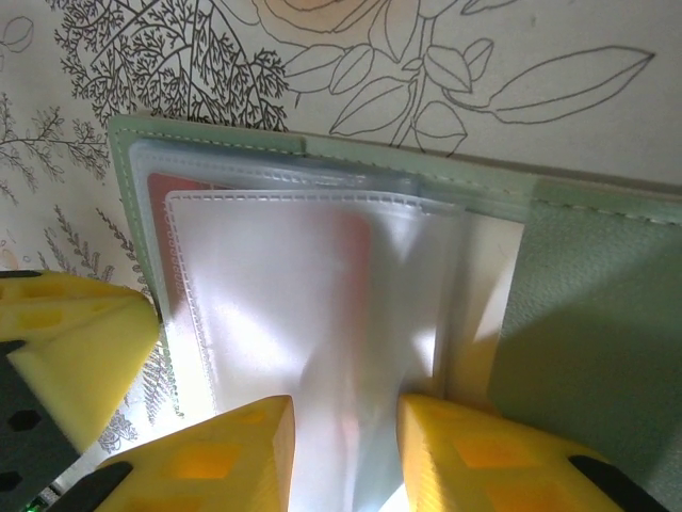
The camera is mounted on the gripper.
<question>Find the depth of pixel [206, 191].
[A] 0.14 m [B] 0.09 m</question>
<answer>B</answer>
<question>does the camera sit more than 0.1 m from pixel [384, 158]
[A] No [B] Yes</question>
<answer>A</answer>
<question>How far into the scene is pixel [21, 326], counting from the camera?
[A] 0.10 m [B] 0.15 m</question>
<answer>A</answer>
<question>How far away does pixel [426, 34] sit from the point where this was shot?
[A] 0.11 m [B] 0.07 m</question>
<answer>B</answer>
